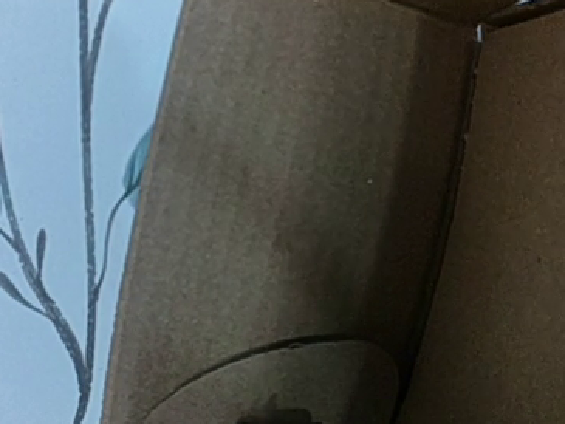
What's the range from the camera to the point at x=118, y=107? 8.7 cm
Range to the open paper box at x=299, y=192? 9.3 cm
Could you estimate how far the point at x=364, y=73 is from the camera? 9.3 cm
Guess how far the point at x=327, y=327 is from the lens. 9.8 cm
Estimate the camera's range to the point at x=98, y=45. 8.5 cm
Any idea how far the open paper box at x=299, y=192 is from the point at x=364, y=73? 2.5 cm
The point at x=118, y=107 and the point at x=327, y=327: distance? 5.5 cm
